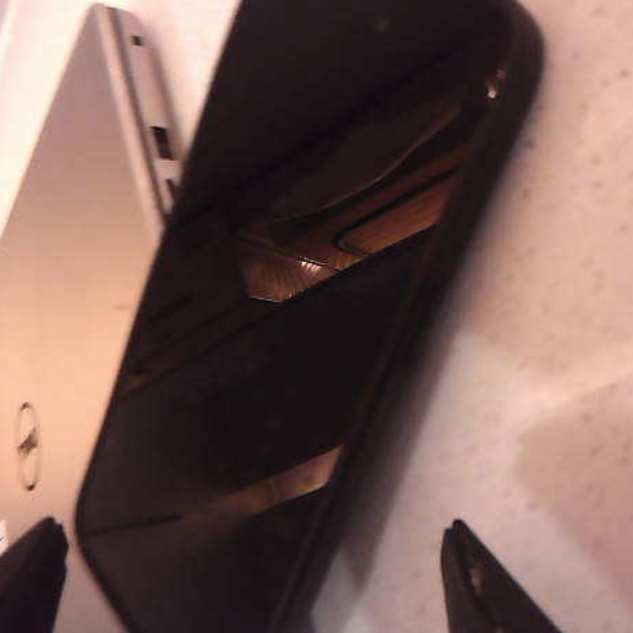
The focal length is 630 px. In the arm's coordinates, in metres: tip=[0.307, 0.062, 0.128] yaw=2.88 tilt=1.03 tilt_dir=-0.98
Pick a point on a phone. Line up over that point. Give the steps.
Phone: at (308, 287)
Where the gripper would land: (430, 504)
Gap right in the image ≈ -0.024 m
Gap up in the image ≈ 0.041 m
Image right, in the arm's axes = (cos(yaw), sin(yaw)) = (cos(2.88), sin(2.88)) = (-0.966, 0.259)
Image up, in the arm's axes = (-sin(yaw), cos(yaw)) = (-0.259, -0.966)
Move = gap right × image right + gap up × image up = -0.024 × (-0.966, 0.259) + 0.041 × (-0.259, -0.966) = (0.013, -0.046) m
Goal = tip + move = (0.307, 0.062) + (0.013, -0.046) = (0.320, 0.016) m
Distance to move = √(0.013² + (-0.046)²) = 0.048 m
Lined up to begin with (within 0.02 m)? 0.048 ≥ 0.02, so no
